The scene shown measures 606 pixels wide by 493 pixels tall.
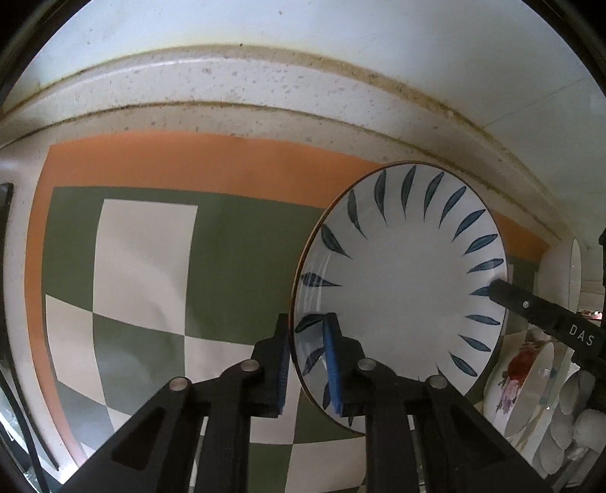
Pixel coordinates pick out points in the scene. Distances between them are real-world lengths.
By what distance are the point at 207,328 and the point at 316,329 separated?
0.07 metres

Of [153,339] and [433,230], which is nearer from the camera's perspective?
[153,339]

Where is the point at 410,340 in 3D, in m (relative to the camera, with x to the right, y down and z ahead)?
(0.077, 0.066, 0.146)

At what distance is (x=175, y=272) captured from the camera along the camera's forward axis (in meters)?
0.13

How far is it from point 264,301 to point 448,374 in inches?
6.14

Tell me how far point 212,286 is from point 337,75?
0.15 m

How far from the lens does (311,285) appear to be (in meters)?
0.12

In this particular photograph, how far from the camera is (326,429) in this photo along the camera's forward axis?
0.442ft

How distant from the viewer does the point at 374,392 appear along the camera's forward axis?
0.200 ft

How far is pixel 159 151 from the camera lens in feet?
0.43

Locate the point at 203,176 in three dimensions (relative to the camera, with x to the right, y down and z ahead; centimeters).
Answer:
(-6.3, -4.5, 13.5)

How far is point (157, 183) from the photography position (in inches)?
5.08

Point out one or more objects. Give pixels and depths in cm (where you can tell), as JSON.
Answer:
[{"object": "floral bowl", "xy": [521, 385]}, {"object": "speckled counter", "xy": [265, 85], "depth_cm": 12.7}, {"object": "checked mat", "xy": [151, 258], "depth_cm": 12.5}]

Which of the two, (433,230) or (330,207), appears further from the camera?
(433,230)

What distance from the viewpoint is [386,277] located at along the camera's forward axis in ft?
0.47

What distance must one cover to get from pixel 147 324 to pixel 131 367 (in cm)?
3.9

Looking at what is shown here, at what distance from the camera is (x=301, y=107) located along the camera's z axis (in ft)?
0.47
